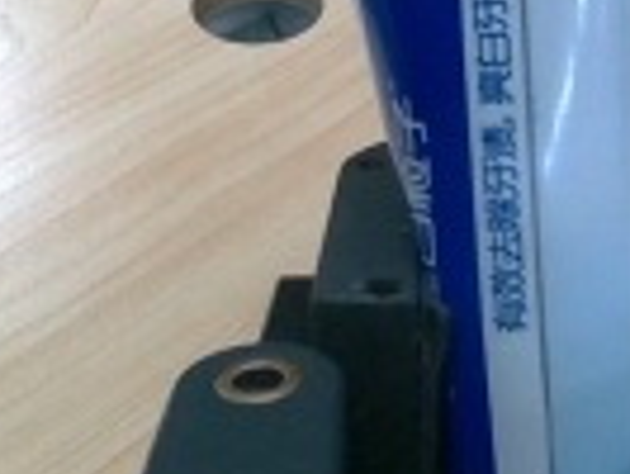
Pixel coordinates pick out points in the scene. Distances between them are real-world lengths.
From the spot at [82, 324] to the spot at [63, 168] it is 0.063 m.
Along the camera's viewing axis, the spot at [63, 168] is 0.344 m out.
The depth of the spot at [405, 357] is 0.081 m.
